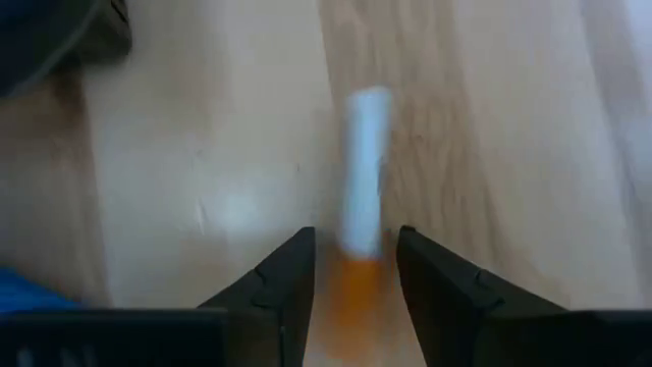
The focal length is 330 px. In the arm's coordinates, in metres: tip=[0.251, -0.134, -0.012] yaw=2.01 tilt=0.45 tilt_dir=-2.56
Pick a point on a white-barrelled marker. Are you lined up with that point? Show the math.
White-barrelled marker: at (364, 167)
Where the gripper would land: (358, 244)
Error right in the image ≈ 0.002 m
Error up in the image ≈ 0.026 m
Image right, in the arm's axes = (cos(yaw), sin(yaw)) = (cos(2.01), sin(2.01)) = (-0.425, 0.905)
Image up, in the arm's axes = (-sin(yaw), cos(yaw)) = (-0.905, -0.425)
Move = error right × image right + error up × image up = 0.002 × (-0.425, 0.905) + 0.026 × (-0.905, -0.425) = (-0.024, -0.009) m
Target = tip + move = (0.251, -0.134) + (-0.024, -0.009) = (0.227, -0.143) m
Length of the move = √((-0.024)² + (-0.009)²) = 0.026 m
Lined up (within 0.02 m)? 0.026 ≥ 0.02, so no
